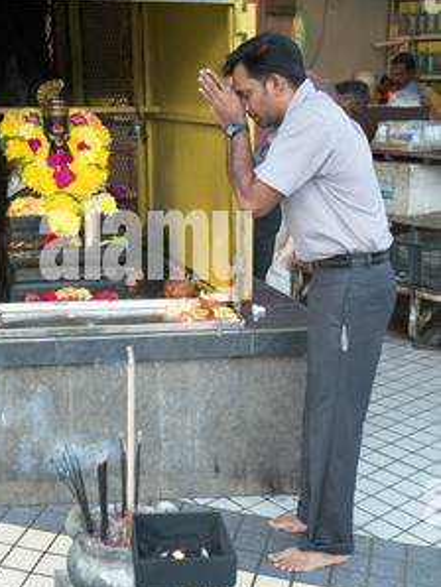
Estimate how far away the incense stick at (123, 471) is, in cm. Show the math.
Edges: (122, 435), (124, 517)
Real size ≈ 30.3 cm
Apparent size = √((124 - 122)² + (517 - 435)²) = 82 px
Focal length ≈ 790 px
Distance from the camera = focal length × real size / apparent size = 790 × 30.3 / 82 = 291.9 cm
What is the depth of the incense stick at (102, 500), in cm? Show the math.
Edges: (102, 460), (103, 541)
Real size ≈ 29.0 cm
Apparent size = √((103 - 102)² + (541 - 460)²) = 81 px
Distance from the camera = focal length × real size / apparent size = 790 × 29.0 / 81 = 282.8 cm
